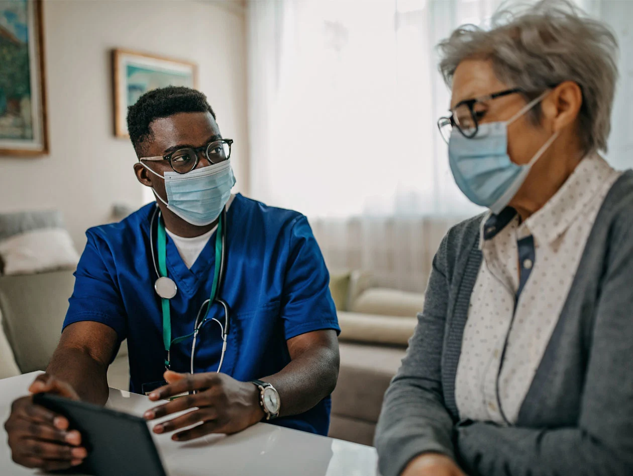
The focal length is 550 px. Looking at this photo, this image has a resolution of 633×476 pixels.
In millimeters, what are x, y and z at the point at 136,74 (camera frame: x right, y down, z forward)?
(-1130, -1026, 3480)

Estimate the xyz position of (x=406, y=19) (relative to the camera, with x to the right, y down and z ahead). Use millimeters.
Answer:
(578, -1400, 3557)

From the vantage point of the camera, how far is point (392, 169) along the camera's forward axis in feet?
12.1

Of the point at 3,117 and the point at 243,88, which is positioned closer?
the point at 3,117

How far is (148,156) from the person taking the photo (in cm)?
150

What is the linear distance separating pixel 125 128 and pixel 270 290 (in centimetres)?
246

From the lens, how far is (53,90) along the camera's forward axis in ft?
10.1

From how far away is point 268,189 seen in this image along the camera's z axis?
167 inches

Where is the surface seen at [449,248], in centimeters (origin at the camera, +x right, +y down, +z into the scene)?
(23, 2, 98)

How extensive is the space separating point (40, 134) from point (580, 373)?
3029 millimetres

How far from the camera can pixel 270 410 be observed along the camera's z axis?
3.49 ft

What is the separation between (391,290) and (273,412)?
249 cm

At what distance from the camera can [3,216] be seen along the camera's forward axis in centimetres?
272

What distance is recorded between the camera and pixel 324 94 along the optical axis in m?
3.91

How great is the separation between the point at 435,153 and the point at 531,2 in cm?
266

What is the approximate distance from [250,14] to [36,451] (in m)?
3.95

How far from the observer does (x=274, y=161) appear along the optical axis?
4215 millimetres

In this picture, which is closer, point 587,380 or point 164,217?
point 587,380

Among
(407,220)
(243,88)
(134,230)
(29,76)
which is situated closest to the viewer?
(134,230)

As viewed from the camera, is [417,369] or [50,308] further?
[50,308]

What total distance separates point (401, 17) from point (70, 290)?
2.57m

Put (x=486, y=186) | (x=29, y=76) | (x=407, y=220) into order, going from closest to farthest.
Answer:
(x=486, y=186), (x=29, y=76), (x=407, y=220)

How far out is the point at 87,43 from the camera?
324 cm
